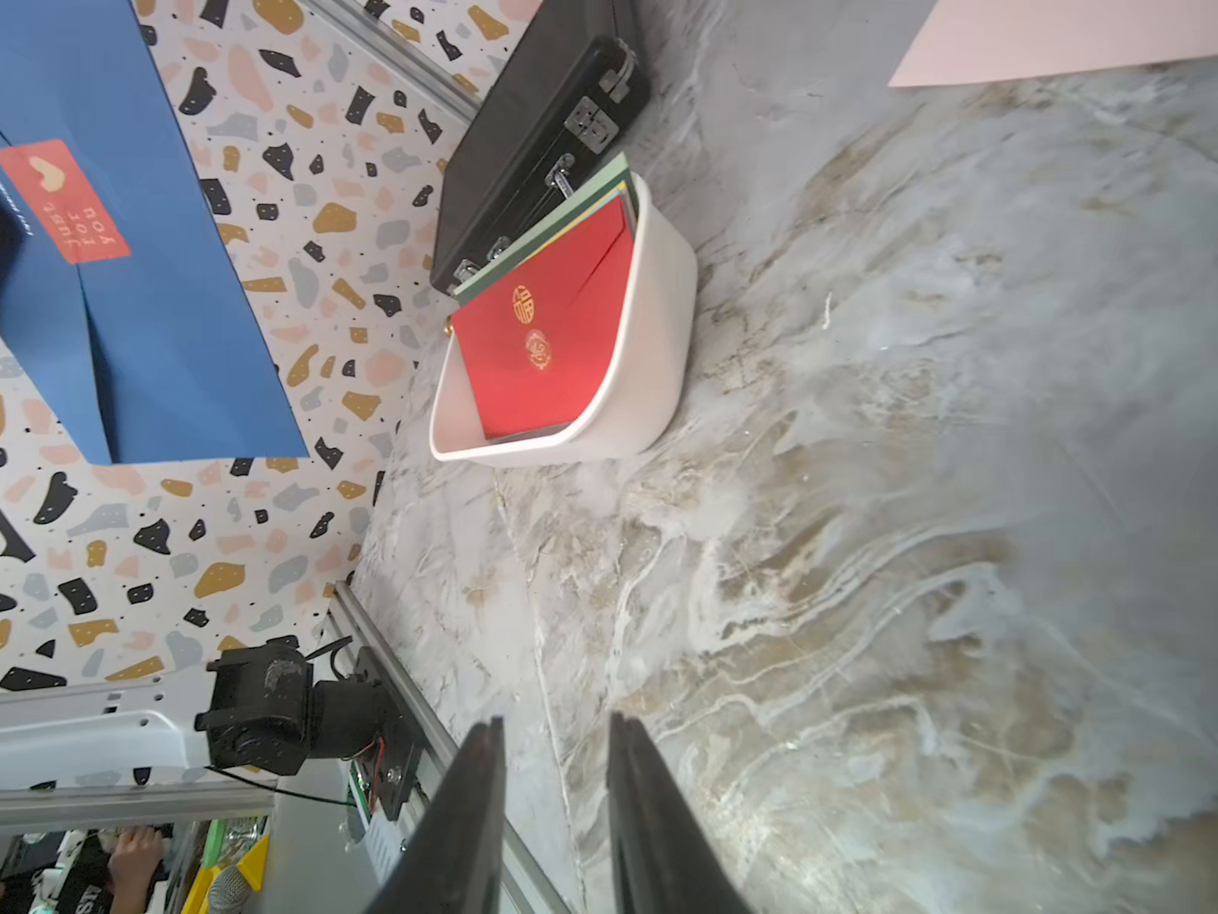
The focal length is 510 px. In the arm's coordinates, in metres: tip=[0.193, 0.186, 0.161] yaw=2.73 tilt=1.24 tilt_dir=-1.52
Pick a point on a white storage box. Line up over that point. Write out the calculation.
White storage box: at (625, 417)
Going straight down, the gripper lands at: (904, 767)
Gap right in the image ≈ -0.073 m
Gap up in the image ≈ 0.154 m
Image right, in the arm's axes = (cos(yaw), sin(yaw)) = (cos(2.73), sin(2.73)) = (-0.916, 0.400)
Image up, in the arm's axes = (-sin(yaw), cos(yaw)) = (-0.400, -0.916)
Move = gap right × image right + gap up × image up = -0.073 × (-0.916, 0.400) + 0.154 × (-0.400, -0.916) = (0.005, -0.170) m
Goal = tip + move = (0.193, 0.186) + (0.005, -0.170) = (0.198, 0.016) m
Distance to move = √(0.005² + (-0.170)²) = 0.170 m
Lined up before moving (within 0.02 m)? 0.170 ≥ 0.02, so no
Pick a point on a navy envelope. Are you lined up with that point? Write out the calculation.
Navy envelope: at (133, 337)
Going straight down, the gripper lands at: (904, 767)
Gap right in the image ≈ -0.142 m
Gap up in the image ≈ 0.138 m
Image right, in the arm's axes = (cos(yaw), sin(yaw)) = (cos(2.73), sin(2.73)) = (-0.916, 0.400)
Image up, in the arm's axes = (-sin(yaw), cos(yaw)) = (-0.400, -0.916)
Move = gap right × image right + gap up × image up = -0.142 × (-0.916, 0.400) + 0.138 × (-0.400, -0.916) = (0.075, -0.183) m
Goal = tip + move = (0.193, 0.186) + (0.075, -0.183) = (0.268, 0.003) m
Distance to move = √(0.075² + (-0.183)²) = 0.198 m
Lined up (within 0.02 m)? 0.198 ≥ 0.02, so no
